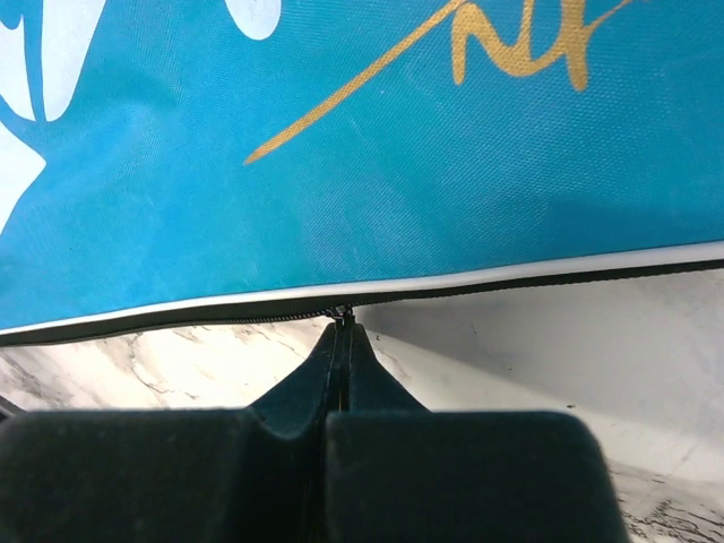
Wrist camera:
Identify whichever of point (220, 285) and point (498, 158) lies farther from the camera.
Answer: point (220, 285)
Which of the two, point (293, 338) or point (585, 96), is further from the camera?
Answer: Probably point (293, 338).
From this vantage point, how far off is point (16, 369) (inches)? No need to be exact.
Answer: 16 in from the camera.
Give me the range from the camera to point (554, 104). Measure in inches. No need to be exact.
Answer: It's about 3 in away.
